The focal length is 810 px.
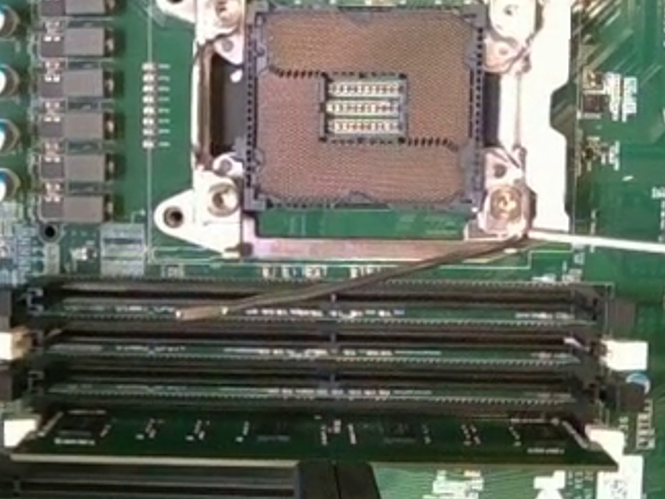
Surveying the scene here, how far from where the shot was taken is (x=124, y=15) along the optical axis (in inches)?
7.74

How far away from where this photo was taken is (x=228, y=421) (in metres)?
0.202

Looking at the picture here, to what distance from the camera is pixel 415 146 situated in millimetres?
203

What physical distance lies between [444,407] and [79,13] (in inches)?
5.33

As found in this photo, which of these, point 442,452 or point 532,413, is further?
point 532,413

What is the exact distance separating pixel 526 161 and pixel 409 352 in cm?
5.6

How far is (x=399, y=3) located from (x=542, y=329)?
8.9 cm

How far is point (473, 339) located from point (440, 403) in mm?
19

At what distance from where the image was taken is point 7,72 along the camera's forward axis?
192 millimetres

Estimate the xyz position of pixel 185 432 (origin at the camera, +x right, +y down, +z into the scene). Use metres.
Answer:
(-0.035, 0.043, 0.195)

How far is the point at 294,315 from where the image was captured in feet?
0.685

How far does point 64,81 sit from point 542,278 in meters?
0.130

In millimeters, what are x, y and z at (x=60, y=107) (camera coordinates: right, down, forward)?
(-69, -36, 198)

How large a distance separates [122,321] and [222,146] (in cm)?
5.2

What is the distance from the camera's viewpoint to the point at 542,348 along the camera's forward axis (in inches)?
8.22

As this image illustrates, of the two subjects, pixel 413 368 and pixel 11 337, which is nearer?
pixel 11 337

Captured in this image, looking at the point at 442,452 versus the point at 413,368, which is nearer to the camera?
the point at 442,452

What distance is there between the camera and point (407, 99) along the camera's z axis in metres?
0.201

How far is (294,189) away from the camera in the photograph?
0.203m

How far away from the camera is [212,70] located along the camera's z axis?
19.9 centimetres

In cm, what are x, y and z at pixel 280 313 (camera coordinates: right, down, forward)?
(-1.4, 1.6, 20.8)
